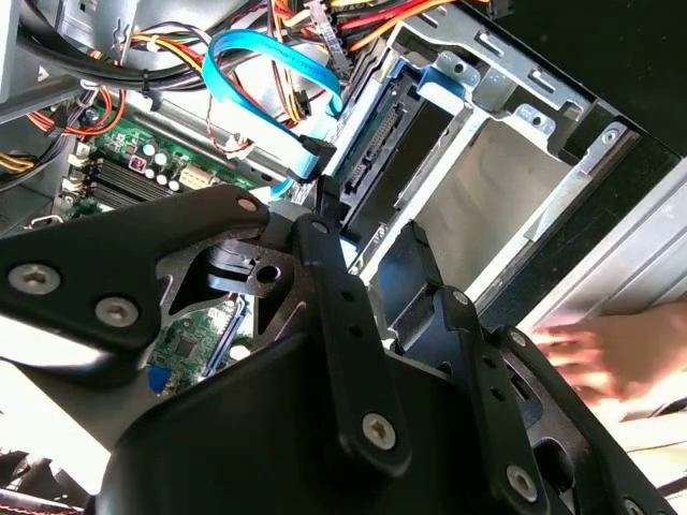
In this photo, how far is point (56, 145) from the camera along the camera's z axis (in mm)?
290

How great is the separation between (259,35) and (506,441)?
6.54 inches

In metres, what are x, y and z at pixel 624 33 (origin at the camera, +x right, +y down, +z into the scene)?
(0.085, -0.067, 0.126)

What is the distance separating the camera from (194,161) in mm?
308

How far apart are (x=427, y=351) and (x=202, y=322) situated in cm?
31.4

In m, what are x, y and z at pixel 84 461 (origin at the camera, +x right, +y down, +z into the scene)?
(-0.037, 0.030, 0.061)

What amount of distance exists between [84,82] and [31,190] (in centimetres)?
13.2

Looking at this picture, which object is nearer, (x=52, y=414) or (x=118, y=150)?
(x=52, y=414)

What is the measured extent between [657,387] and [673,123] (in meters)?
0.340

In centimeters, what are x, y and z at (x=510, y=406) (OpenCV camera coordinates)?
(3.3, 3.0, 8.4)

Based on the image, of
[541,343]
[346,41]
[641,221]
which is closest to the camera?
[346,41]

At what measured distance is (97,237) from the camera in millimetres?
77

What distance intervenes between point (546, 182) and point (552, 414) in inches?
4.63

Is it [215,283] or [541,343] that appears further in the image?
[541,343]

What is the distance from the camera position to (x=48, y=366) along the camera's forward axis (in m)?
0.063

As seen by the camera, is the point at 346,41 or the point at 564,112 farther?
the point at 564,112

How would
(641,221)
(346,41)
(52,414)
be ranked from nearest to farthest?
(52,414) → (346,41) → (641,221)

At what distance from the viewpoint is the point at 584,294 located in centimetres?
39.5

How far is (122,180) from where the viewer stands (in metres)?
0.307

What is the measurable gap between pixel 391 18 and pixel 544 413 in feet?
0.371

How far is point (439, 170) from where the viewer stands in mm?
169

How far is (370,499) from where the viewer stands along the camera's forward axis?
0.201 ft

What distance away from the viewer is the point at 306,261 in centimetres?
10.0
